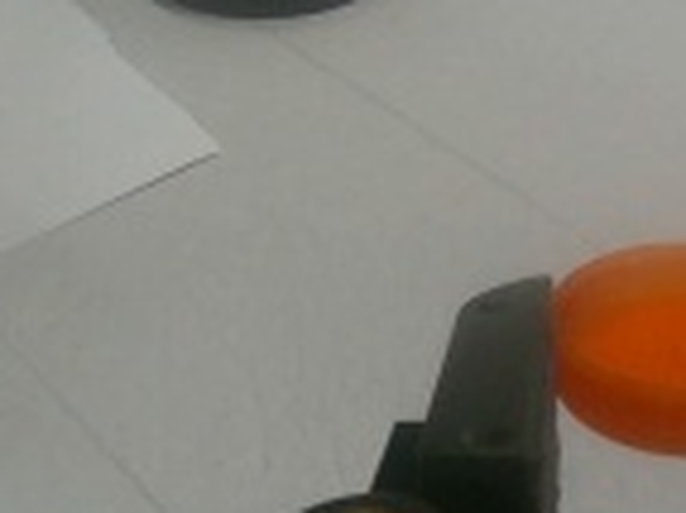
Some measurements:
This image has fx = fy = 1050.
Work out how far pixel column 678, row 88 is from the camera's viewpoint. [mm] From the lens, pixel column 678, row 88 is about 234 mm away.
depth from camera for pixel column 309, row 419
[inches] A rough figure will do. The z-distance from the camera to pixel column 309, row 419 is 7 in.
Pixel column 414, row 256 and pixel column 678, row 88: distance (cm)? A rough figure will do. Taking depth into account, pixel column 414, row 256 and pixel column 678, row 88 are 8 cm apart.
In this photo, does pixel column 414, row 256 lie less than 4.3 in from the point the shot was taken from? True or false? false
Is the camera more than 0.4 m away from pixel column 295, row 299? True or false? false
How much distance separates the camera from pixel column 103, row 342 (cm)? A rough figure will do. The distance from the camera to pixel column 103, row 342 is 20 cm.
